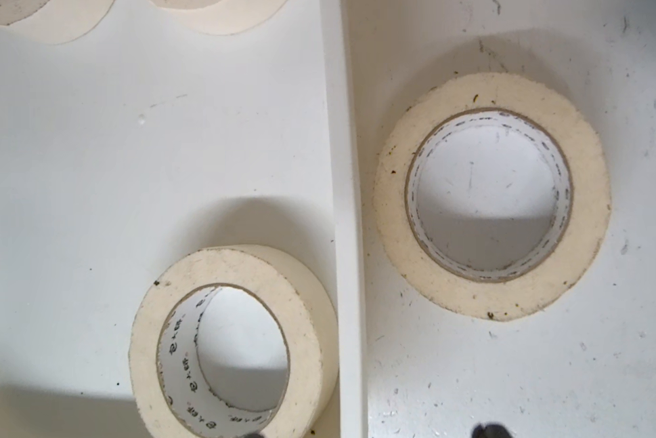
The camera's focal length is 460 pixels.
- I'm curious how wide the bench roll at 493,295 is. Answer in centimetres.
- I'd say 11.2 centimetres.
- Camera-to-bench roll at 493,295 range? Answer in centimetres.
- The bench roll at 493,295 sits about 22.4 centimetres away.
